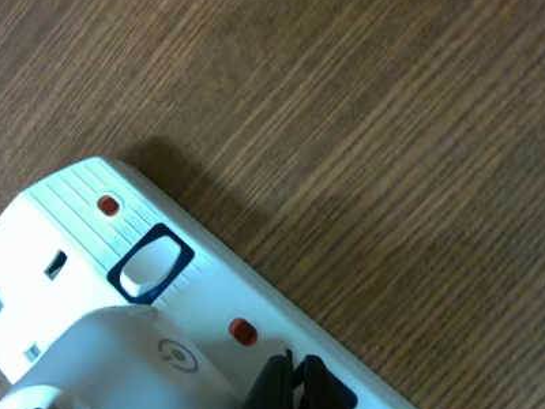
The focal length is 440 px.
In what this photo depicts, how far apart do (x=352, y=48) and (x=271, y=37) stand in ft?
0.09

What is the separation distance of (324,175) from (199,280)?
0.150ft

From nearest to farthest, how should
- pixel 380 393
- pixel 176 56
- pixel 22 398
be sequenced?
pixel 22 398 → pixel 380 393 → pixel 176 56

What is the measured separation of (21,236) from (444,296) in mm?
119

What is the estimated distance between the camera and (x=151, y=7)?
0.16 meters

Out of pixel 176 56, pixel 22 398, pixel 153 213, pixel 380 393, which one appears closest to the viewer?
pixel 22 398

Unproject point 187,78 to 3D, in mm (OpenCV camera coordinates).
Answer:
(-28, -42, 150)

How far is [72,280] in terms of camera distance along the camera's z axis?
0.12m

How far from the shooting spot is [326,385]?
75 millimetres

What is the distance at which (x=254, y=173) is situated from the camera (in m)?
0.14

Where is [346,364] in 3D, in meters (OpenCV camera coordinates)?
(0.018, 0.038, 0.104)

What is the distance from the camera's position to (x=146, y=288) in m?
0.12

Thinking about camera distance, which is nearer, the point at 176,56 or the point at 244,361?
the point at 244,361

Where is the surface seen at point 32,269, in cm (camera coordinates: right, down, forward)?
(-6.7, 1.8, 12.7)

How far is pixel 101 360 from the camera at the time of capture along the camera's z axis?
8.0cm

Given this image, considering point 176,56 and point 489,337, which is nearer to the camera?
point 489,337

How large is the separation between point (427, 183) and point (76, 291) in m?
0.10

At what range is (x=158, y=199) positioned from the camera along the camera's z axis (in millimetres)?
131

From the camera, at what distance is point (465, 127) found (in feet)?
0.38

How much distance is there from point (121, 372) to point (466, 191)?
9.1cm

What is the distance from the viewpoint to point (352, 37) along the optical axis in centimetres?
13.1

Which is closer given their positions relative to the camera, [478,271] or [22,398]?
[22,398]

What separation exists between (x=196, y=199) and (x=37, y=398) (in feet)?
0.25
